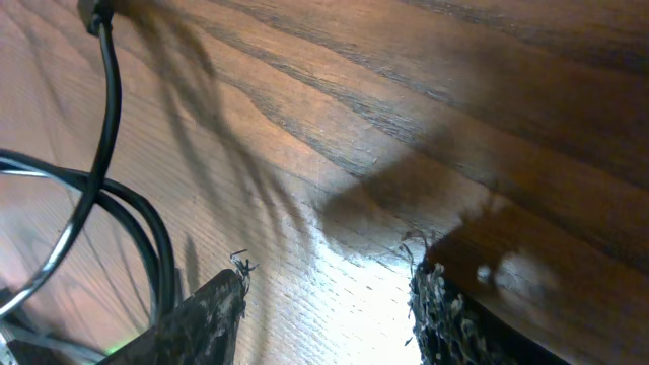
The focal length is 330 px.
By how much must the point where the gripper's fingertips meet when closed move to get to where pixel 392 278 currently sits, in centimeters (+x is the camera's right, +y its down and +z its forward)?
(2.2, -0.5, 0.7)

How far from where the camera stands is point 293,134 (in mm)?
110

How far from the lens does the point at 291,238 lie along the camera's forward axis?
122mm

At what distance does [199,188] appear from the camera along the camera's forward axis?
147 mm

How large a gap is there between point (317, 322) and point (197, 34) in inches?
4.68

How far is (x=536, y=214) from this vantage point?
0.248ft

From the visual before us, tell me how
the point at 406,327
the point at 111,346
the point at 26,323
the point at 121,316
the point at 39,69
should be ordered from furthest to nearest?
the point at 26,323 > the point at 111,346 > the point at 121,316 > the point at 39,69 > the point at 406,327

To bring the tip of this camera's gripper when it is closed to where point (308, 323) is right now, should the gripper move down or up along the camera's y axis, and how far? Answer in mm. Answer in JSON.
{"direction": "down", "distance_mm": 21}

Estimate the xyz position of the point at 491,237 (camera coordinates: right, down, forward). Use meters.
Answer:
(0.043, 0.014, 0.082)

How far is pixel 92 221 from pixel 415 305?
230 millimetres

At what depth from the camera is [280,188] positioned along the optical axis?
119 millimetres

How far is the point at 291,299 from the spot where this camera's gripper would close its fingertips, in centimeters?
3.9

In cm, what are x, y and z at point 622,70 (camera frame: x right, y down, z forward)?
(5.7, -2.1, 6.2)

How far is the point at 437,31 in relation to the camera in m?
0.078

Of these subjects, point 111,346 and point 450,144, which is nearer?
point 450,144

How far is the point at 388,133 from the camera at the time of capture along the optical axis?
9.1 centimetres

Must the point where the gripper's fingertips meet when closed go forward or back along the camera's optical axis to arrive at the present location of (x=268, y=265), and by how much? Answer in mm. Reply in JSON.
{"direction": "forward", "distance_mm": 38}

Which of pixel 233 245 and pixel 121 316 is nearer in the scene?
pixel 233 245

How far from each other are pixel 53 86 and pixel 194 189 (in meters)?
0.146

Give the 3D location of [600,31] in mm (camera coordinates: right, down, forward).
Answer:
(53, -28, 62)

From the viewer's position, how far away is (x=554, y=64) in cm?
6.7

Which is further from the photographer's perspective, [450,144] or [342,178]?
[342,178]

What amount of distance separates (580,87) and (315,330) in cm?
11.2

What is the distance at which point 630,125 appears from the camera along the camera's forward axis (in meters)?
0.063

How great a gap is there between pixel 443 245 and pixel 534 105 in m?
0.041

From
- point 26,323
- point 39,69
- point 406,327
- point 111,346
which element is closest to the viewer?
point 406,327

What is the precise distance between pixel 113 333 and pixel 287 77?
0.888 ft
